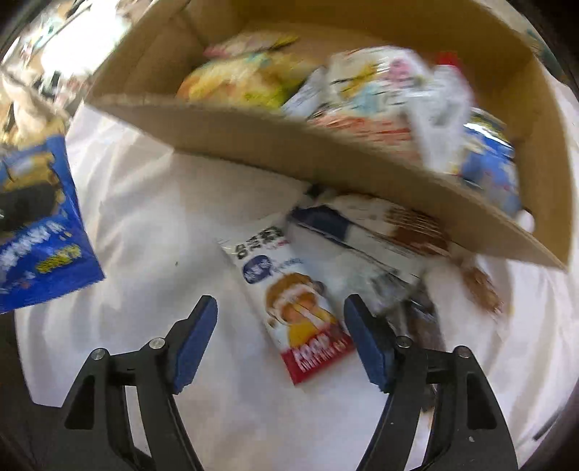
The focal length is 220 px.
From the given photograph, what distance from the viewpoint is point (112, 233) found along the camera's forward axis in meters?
0.168

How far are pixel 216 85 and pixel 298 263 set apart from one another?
0.140 m

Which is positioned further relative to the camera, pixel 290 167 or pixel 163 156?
pixel 163 156

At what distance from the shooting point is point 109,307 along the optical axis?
14.8 cm

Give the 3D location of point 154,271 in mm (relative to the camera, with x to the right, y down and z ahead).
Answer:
(-99, 24, 156)

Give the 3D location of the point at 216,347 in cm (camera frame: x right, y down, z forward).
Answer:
(-4.5, 7.4, 13.9)

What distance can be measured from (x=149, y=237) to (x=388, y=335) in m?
0.179

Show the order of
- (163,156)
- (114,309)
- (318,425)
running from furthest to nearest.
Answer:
(163,156), (114,309), (318,425)

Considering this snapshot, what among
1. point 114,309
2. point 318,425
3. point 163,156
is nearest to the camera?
point 318,425

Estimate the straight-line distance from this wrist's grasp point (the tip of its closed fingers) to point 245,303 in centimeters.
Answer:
2.9

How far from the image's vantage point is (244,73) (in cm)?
12.9

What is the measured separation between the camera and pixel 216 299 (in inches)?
5.80

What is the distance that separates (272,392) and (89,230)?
23.3 cm

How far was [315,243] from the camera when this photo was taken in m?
0.149

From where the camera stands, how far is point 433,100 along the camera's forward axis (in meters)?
0.094

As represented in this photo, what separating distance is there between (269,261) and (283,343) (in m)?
0.052

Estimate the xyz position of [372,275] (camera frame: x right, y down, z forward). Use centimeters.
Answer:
(5.9, 2.2, 13.4)

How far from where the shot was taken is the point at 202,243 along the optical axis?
157 mm

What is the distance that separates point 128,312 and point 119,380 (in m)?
0.113

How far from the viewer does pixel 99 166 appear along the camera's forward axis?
0.183 meters

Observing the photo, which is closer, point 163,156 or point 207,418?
point 207,418

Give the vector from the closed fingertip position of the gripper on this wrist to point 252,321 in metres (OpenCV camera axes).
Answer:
(-0.020, 0.017, 0.013)

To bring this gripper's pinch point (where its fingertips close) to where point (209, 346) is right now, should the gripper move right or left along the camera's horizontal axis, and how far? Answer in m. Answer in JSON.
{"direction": "left", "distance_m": 0.051}

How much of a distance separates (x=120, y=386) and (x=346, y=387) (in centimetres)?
13.4

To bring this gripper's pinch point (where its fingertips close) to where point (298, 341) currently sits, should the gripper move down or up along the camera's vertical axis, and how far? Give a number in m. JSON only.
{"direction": "down", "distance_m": 0.023}

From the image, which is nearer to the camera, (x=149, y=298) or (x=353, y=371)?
(x=353, y=371)

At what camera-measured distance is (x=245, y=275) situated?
0.141m
